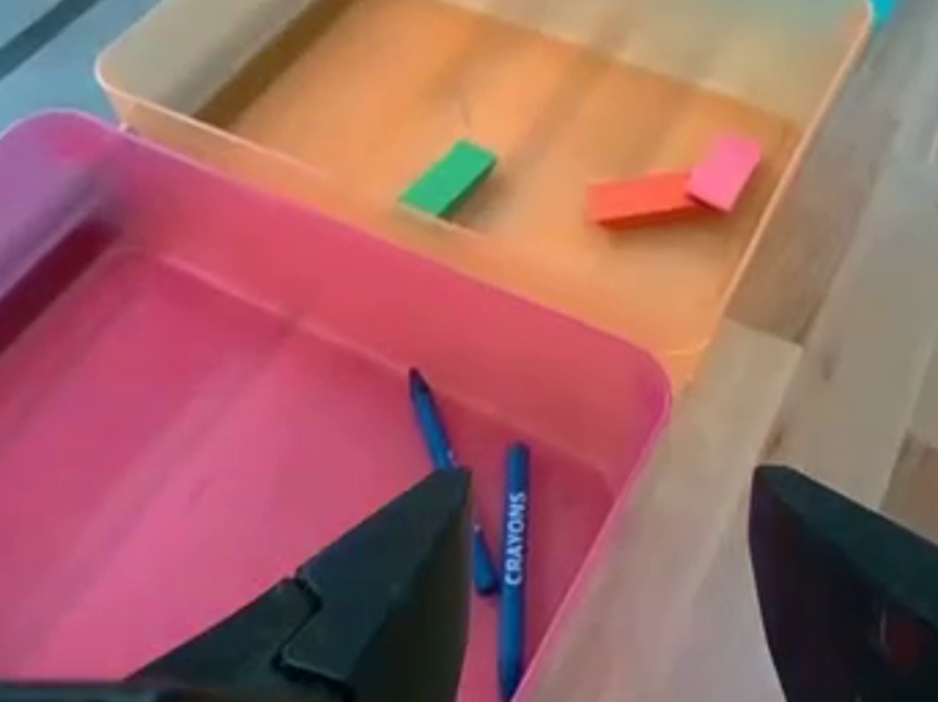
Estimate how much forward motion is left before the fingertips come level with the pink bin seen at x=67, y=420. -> 19.7 cm
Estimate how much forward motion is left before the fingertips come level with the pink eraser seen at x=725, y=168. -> 27.7 cm
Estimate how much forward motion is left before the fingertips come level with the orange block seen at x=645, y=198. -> 26.9 cm
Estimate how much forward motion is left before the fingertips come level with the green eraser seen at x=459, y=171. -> 28.1 cm
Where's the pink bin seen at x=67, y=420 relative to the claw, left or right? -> left
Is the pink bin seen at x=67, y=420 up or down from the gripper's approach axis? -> down
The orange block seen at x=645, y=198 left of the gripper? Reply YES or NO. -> NO
